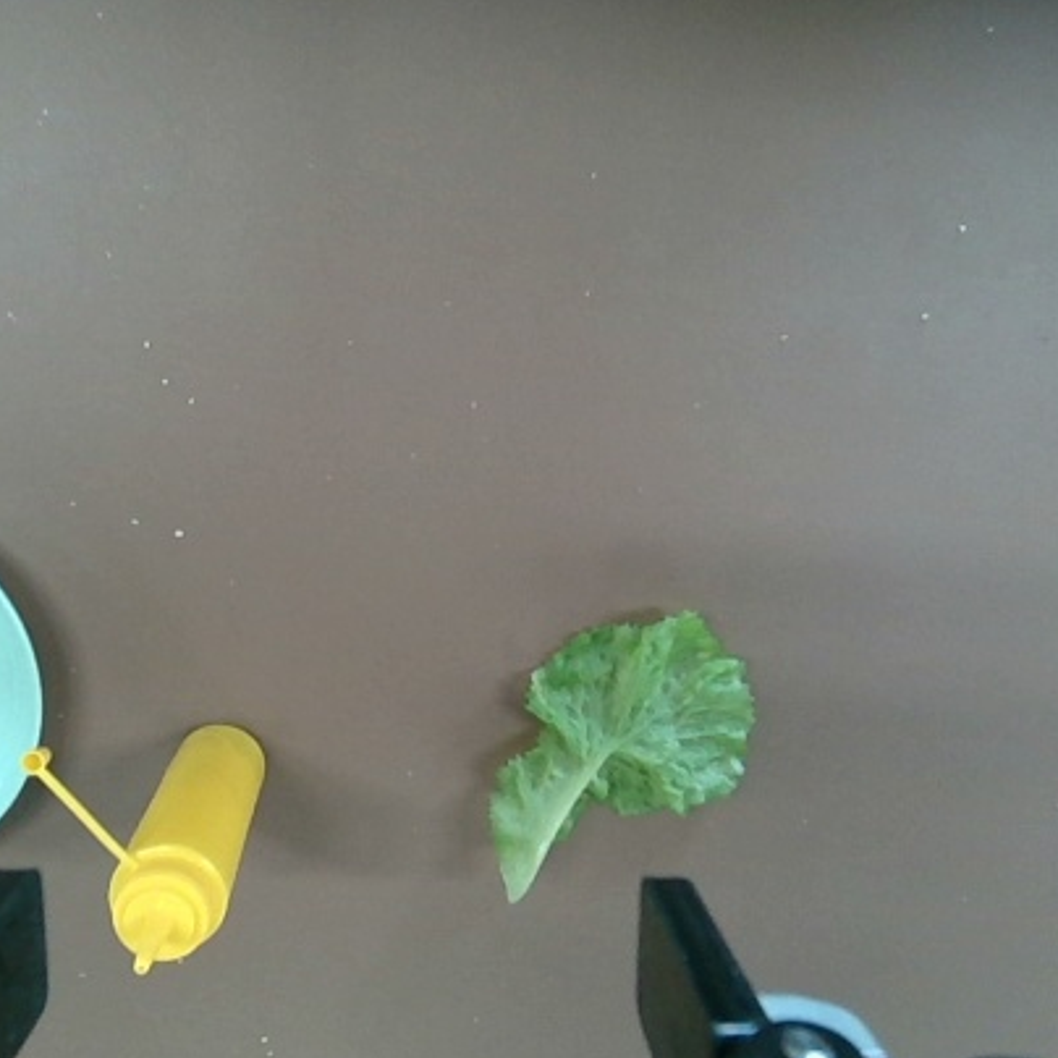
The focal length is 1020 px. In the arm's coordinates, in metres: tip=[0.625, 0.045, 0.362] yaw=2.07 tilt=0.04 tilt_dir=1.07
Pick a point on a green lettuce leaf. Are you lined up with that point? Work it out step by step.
Green lettuce leaf: pixel (648, 708)
Where the gripper would land: (376, 545)
Offset right in the image: about 0.140 m
Offset up in the image: about -0.086 m
Image right, in the arm's axes = (cos(yaw), sin(yaw)) = (cos(2.07), sin(2.07)) = (-0.479, 0.878)
Image up, in the arm's axes = (-sin(yaw), cos(yaw)) = (-0.878, -0.479)
Move = offset right * image right + offset up * image up = 0.140 * (-0.479, 0.878) + (-0.086) * (-0.878, -0.479) = (0.008, 0.164) m
Goal = tip + move = (0.625, 0.045) + (0.008, 0.164) = (0.633, 0.209) m
Length of the move = sqrt(0.008^2 + 0.164^2) = 0.164 m
Lined up (within 0.02 m)? 0.164 >= 0.02, so no
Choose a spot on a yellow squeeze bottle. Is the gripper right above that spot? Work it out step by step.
Yellow squeeze bottle: pixel (168, 891)
Where the gripper would land: (376, 545)
Offset right in the image: about -0.080 m
Offset up in the image: about -0.110 m
Image right, in the arm's axes = (cos(yaw), sin(yaw)) = (cos(2.07), sin(2.07)) = (-0.479, 0.878)
Image up, in the arm's axes = (-sin(yaw), cos(yaw)) = (-0.878, -0.479)
Move = offset right * image right + offset up * image up = -0.080 * (-0.479, 0.878) + (-0.110) * (-0.878, -0.479) = (0.135, -0.018) m
Goal = tip + move = (0.625, 0.045) + (0.135, -0.018) = (0.760, 0.027) m
Length of the move = sqrt(0.135^2 + (-0.018)^2) = 0.136 m
Lined up (within 0.02 m)? 0.136 >= 0.02, so no
